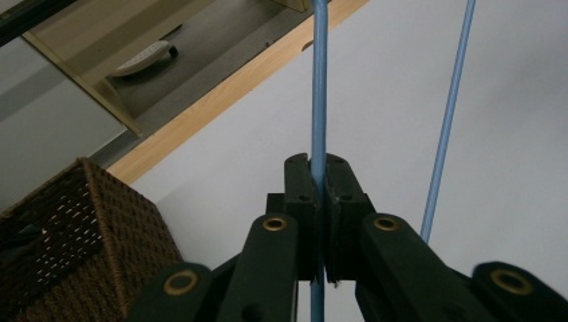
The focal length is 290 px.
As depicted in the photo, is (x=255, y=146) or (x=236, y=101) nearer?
(x=255, y=146)

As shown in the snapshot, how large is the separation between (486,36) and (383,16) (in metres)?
0.154

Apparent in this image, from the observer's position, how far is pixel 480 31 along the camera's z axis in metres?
0.392

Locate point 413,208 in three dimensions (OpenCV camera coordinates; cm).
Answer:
(13.2, 4.9, 29.2)

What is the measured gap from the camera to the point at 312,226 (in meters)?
0.078

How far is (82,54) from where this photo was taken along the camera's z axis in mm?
1131

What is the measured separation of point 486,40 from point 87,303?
23.45 inches

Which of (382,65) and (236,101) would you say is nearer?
(382,65)

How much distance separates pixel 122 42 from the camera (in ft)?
3.892

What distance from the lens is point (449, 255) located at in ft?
0.856

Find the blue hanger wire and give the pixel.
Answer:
[320, 101]

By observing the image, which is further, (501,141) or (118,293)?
(501,141)

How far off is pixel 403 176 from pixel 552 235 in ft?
0.423

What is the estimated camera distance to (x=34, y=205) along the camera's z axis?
0.300 meters

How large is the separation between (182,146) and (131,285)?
25.5 centimetres

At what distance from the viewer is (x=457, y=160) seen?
1.005ft

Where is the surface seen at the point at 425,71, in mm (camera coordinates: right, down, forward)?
(189, -117, 382)

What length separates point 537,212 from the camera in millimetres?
259
